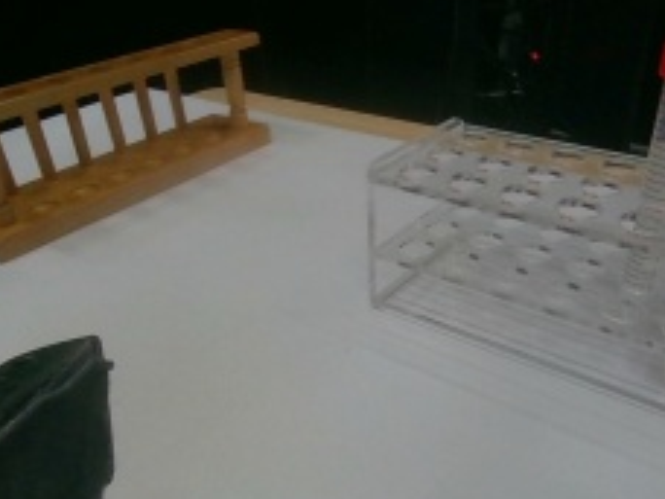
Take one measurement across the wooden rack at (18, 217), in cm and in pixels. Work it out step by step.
Actual size ≈ 8.7 cm
Edge pixels: (83, 69), (120, 207)
Apparent size = √((120 - 83)² + (207 - 69)²) = 143 px
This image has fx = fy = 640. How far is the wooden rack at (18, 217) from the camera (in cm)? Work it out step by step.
Depth = focal length × actual size / apparent size = 640 × 8.7 / 143 = 38.9 cm
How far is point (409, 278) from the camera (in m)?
0.334
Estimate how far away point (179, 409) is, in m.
0.262
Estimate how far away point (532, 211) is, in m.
0.245
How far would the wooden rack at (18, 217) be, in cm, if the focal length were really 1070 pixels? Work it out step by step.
Depth = focal length × actual size / apparent size = 1070 × 8.7 / 143 = 65.1 cm
